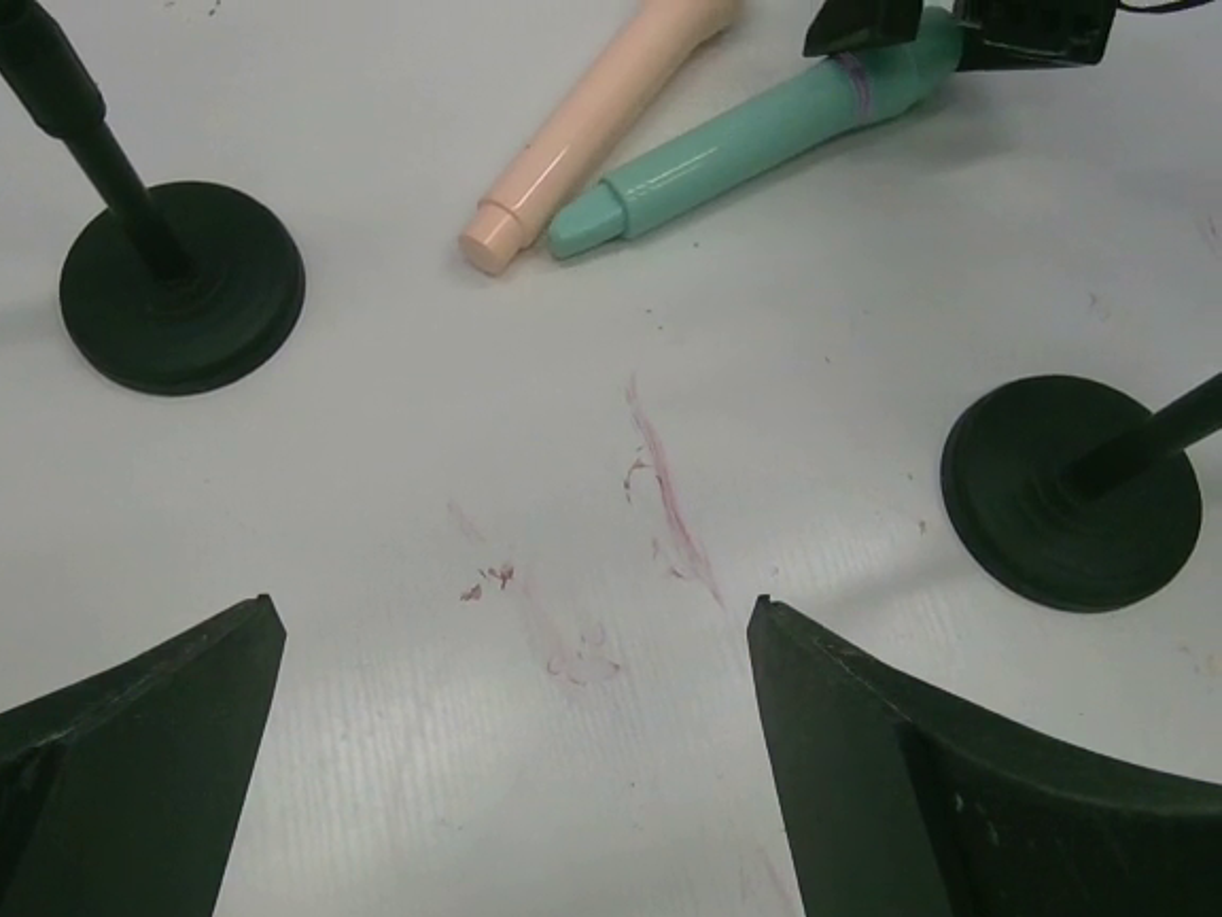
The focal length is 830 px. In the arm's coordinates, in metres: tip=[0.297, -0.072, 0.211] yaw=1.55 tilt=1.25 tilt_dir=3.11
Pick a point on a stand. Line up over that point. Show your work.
Stand: at (1074, 497)
Where the gripper would land: (520, 748)
Gap right in the picture ≈ 0.237 m
Gap up in the picture ≈ 0.102 m
Picture right, in the arm's axes = (cos(yaw), sin(yaw)) = (cos(1.55), sin(1.55)) = (0.021, 1.000)
Picture up, in the arm's axes = (-sin(yaw), cos(yaw)) = (-1.000, 0.021)
Move = gap right × picture right + gap up × picture up = 0.237 × (0.021, 1.000) + 0.102 × (-1.000, 0.021) = (-0.097, 0.239) m
Target = tip + move = (0.297, -0.072) + (-0.097, 0.239) = (0.200, 0.167) m
Length of the move = √((-0.097)² + 0.239²) = 0.258 m
Lined up to begin with (within 0.02 m)? 0.258 ≥ 0.02, so no
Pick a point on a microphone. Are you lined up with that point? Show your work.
Microphone: at (183, 285)
Where the gripper would land: (520, 748)
Gap right in the picture ≈ -0.155 m
Gap up in the picture ≈ 0.201 m
Picture right, in the arm's axes = (cos(yaw), sin(yaw)) = (cos(1.55), sin(1.55)) = (0.021, 1.000)
Picture up, in the arm's axes = (-sin(yaw), cos(yaw)) = (-1.000, 0.021)
Move = gap right × picture right + gap up × picture up = -0.155 × (0.021, 1.000) + 0.201 × (-1.000, 0.021) = (-0.204, -0.151) m
Target = tip + move = (0.297, -0.072) + (-0.204, -0.151) = (0.093, -0.223) m
Length of the move = √((-0.204)² + (-0.151)²) = 0.254 m
Lined up (within 0.02 m)? 0.254 ≥ 0.02, so no
